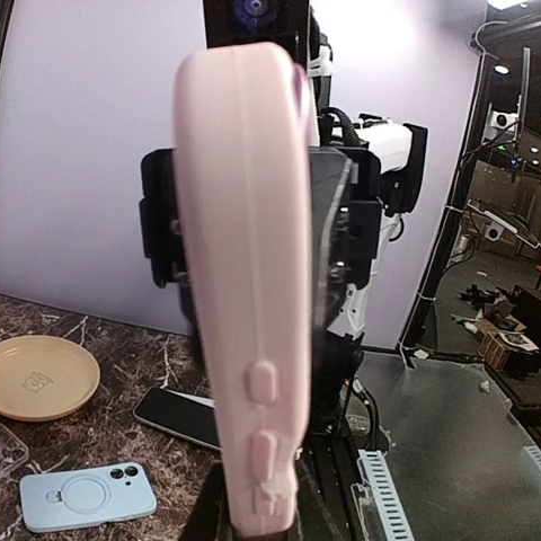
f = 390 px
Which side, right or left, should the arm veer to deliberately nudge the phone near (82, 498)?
left
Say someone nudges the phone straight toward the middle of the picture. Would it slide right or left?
right
